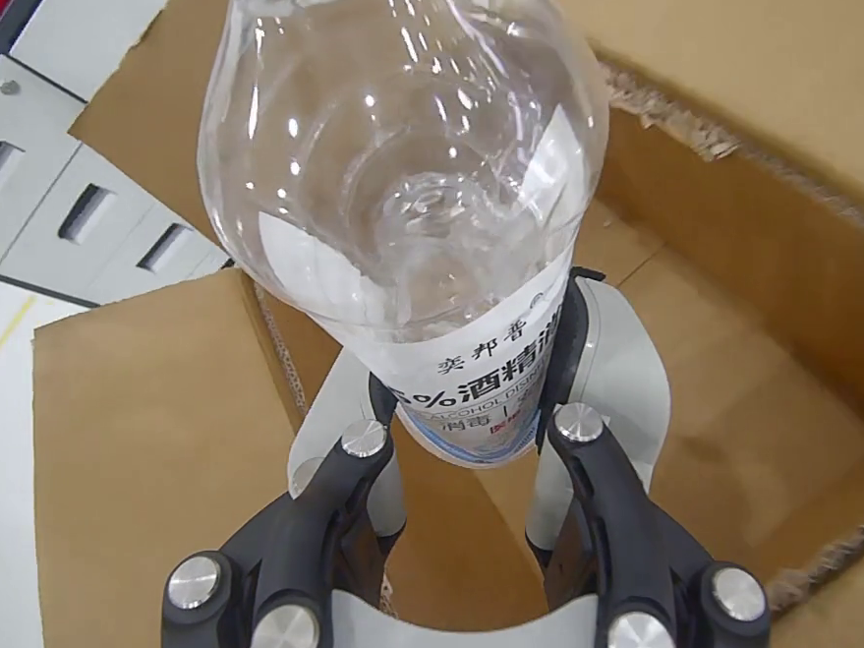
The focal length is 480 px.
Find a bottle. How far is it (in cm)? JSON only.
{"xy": [405, 132], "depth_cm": 5.9}
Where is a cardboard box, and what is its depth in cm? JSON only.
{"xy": [851, 214], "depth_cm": 15.2}
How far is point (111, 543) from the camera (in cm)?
20.1
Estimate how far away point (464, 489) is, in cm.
31.8
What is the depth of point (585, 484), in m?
0.077
